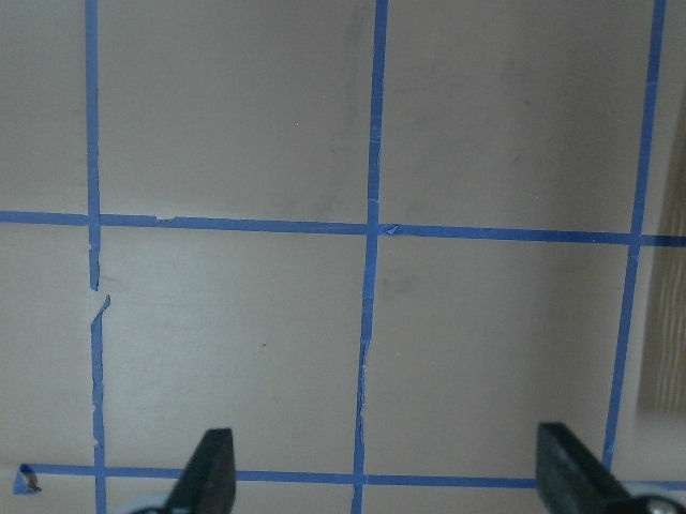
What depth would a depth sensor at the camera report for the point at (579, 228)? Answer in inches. 17.6 inches
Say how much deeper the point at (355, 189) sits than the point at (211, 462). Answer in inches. 12.4 inches
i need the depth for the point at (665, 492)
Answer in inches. 19.0 inches
